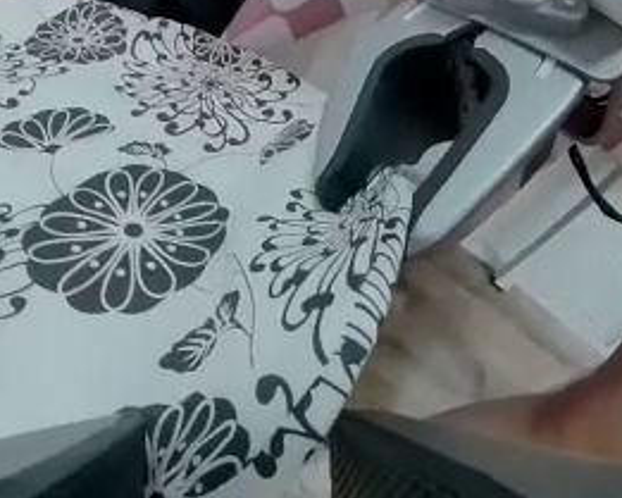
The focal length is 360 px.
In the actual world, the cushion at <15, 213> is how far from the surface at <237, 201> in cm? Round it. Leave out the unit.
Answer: 12
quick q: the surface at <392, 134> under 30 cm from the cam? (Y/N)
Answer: Y
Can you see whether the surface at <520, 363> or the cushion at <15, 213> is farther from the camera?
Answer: surface at <520, 363>
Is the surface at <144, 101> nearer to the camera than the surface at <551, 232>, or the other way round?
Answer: surface at <144, 101>
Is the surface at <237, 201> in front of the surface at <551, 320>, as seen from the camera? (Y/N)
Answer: Y
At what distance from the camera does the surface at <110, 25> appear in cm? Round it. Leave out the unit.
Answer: 25
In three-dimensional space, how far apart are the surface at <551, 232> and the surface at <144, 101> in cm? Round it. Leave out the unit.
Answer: 117
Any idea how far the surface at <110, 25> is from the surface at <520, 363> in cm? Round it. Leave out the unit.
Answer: 121
